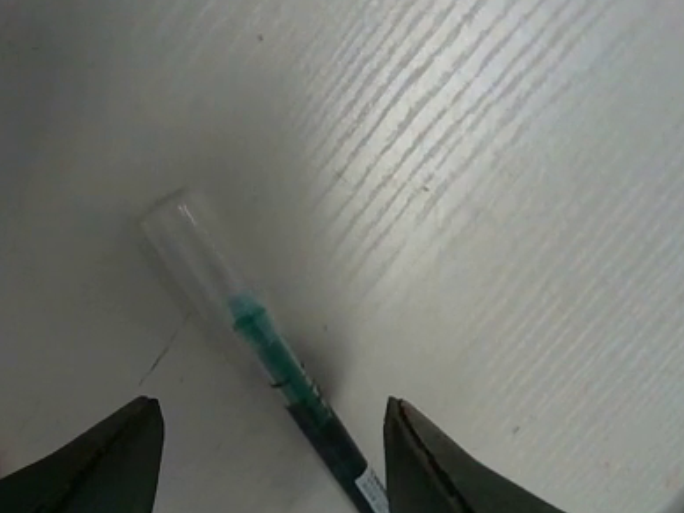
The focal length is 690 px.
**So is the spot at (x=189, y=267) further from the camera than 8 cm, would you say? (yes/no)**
yes

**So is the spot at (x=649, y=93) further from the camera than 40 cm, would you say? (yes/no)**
no

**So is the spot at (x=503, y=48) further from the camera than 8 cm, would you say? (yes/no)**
yes

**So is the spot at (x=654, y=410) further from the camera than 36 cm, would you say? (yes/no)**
no

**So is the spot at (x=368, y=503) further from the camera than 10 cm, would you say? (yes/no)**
yes

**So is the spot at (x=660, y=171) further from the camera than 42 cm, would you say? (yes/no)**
no

